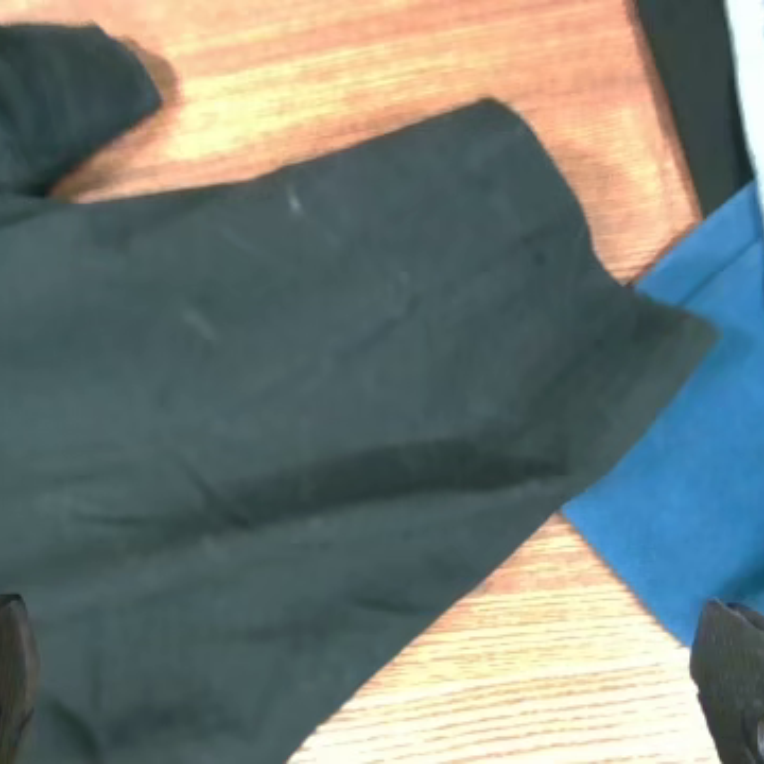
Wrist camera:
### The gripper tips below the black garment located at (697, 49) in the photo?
yes

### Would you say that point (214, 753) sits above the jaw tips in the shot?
no

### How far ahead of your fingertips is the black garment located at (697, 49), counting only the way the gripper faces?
24.1 cm

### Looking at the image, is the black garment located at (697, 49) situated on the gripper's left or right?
right

